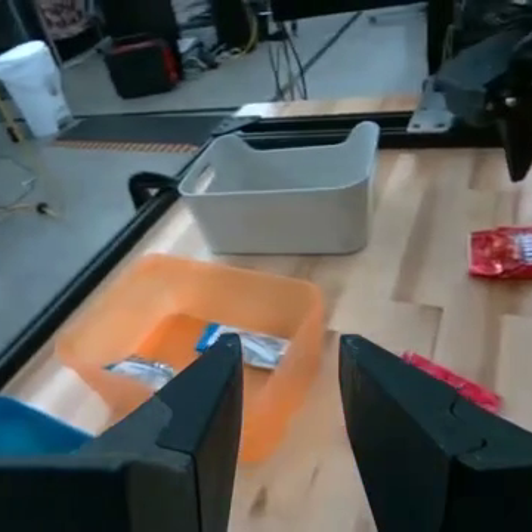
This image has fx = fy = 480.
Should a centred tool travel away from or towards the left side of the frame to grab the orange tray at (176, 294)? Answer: towards
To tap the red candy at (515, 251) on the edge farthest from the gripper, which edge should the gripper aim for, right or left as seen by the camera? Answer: right
